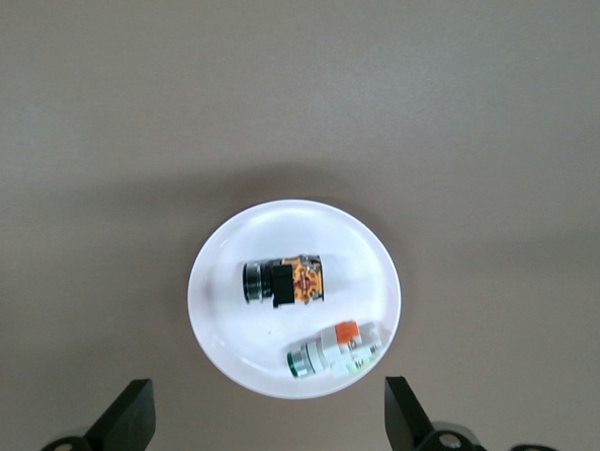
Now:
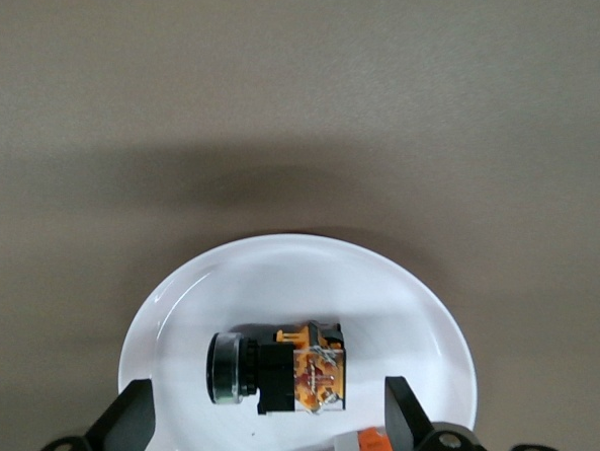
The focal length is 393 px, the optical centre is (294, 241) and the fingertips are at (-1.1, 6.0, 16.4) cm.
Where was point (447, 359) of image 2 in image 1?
[384, 273]
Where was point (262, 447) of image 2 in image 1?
[276, 341]
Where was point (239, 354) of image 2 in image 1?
[260, 273]
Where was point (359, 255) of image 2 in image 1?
[330, 212]
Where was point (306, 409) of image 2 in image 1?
[301, 302]
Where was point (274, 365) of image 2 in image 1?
[281, 276]
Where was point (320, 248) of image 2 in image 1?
[306, 209]
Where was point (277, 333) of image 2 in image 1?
[282, 260]
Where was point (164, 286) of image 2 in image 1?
[213, 238]
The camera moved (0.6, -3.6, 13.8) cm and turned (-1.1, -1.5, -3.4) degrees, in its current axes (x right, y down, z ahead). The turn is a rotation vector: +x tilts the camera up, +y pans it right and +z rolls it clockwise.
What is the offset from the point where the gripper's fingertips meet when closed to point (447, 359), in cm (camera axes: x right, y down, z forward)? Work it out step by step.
Match in image 1: (384, 273)
Lens distortion: small
With the camera's turn undone = (384, 273) rotated by (1.1, 1.5, 3.4) degrees = (393, 271)
Disparity in y = 271 − 359 = -88 px
Pixels from centre = 271 − 241 = 30 px
Depth = (focal length × move down − pixels from centre × move ahead) / disparity = (393 × (-3.6) − 30 × 13.8) / (-88) = (-1414.8 − 414) / (-88) = -1828.8 / (-88) = 20.8 cm
Right of the camera = (x − centre x) × depth / focal length = (447 − 294) × 20.8 / 393 = 8.1 cm
Down from the camera = (y − centre y) × depth / focal length = (359 − 241) × 20.8 / 393 = 6.2 cm
From the fingertips = (right, down, depth) − fingertips = (8.1, 6.2, 20.8) − (-1.1, 6.0, 16.4) = (9.2, 0.2, 4.4) cm
Between the fingers? no
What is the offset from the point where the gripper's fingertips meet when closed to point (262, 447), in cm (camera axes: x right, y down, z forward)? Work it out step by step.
Match in image 1: (276, 341)
Lens distortion: small
With the camera's turn undone = (276, 341) rotated by (1.1, 1.5, 3.4) degrees = (281, 332)
Disparity in y = 332 − 447 = -115 px
Pixels from centre = 332 − 241 = 91 px
Depth = (focal length × move down − pixels from centre × move ahead) / disparity = (393 × (-3.6) − 91 × 13.8) / (-115) = (-1414.8 − 1255.8) / (-115) = -2670.6 / (-115) = 23.2 cm
Right of the camera = (x − centre x) × depth / focal length = (262 − 294) × 23.2 / 393 = -1.9 cm
Down from the camera = (y − centre y) × depth / focal length = (447 − 241) × 23.2 / 393 = 12.2 cm
From the fingertips = (right, down, depth) − fingertips = (-1.9, 12.2, 23.2) − (-1.1, 6.0, 16.4) = (-0.8, 6.2, 6.8) cm
Between the fingers? no
